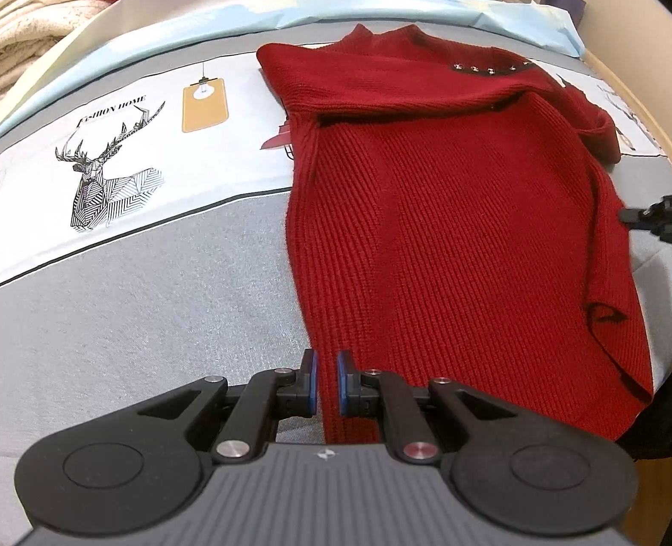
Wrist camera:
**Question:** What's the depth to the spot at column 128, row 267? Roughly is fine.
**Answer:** 0.24 m

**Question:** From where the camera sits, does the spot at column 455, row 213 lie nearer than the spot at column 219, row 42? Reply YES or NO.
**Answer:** YES

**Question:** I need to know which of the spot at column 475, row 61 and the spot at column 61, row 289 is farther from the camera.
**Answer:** the spot at column 475, row 61

